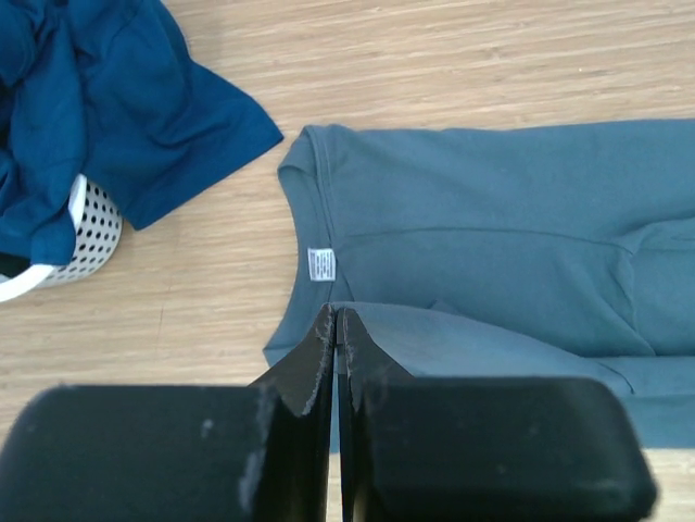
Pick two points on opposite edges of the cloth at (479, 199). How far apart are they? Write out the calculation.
Physical size ≈ 15.9 cm
Edge pixels: (478, 129), (481, 321)
Apparent size = √((481 - 478)² + (321 - 129)²) = 192 px
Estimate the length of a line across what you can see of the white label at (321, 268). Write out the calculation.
Physical size ≈ 2.7 cm
Edge pixels: (321, 249), (321, 281)
Apparent size = 281 - 249 = 32 px
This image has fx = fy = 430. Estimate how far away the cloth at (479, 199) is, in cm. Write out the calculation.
Depth = focal length × physical size / apparent size = 430 × 15.9 / 192 = 35.6 cm
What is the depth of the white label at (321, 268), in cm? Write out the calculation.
Depth = focal length × physical size / apparent size = 430 × 2.7 / 32 = 36.3 cm
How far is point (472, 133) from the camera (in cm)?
35.7
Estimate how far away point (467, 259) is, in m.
0.343
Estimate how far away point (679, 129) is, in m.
0.337
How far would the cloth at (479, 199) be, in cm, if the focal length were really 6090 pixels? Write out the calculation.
Depth = focal length × physical size / apparent size = 6090 × 15.9 / 192 = 504.3 cm
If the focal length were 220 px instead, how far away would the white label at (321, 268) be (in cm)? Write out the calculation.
Depth = focal length × physical size / apparent size = 220 × 2.7 / 32 = 18.6 cm
